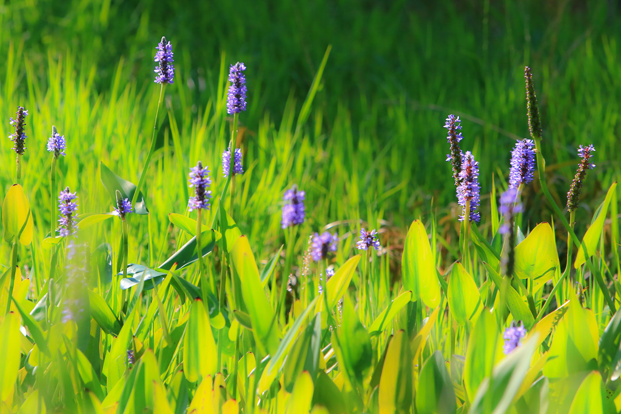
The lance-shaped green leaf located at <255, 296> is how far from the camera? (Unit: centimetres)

It's roughly 101.7 cm from the lens.

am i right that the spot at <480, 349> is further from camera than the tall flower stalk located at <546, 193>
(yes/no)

no

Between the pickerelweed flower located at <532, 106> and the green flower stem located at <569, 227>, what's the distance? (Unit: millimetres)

I'd say 178 mm.

